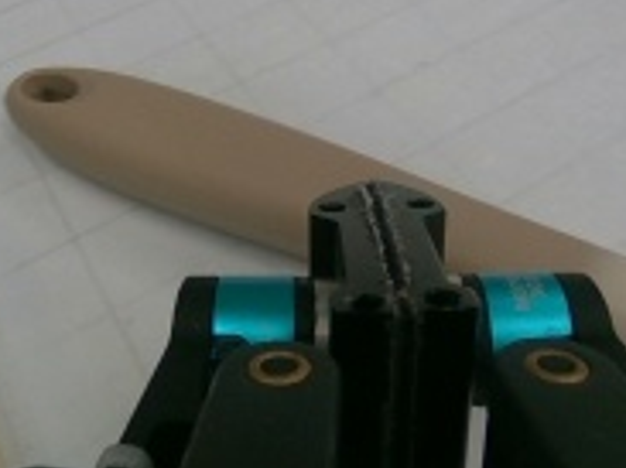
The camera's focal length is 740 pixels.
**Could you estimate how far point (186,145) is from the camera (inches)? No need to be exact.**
About 6 in from the camera.

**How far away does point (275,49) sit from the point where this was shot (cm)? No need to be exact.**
18 cm or so.

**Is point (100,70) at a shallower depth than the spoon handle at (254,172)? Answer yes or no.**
No.

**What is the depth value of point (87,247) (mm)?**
Roughly 146 mm from the viewpoint.

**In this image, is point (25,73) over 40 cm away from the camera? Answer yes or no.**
No.

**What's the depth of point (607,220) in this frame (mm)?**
Depth: 144 mm.

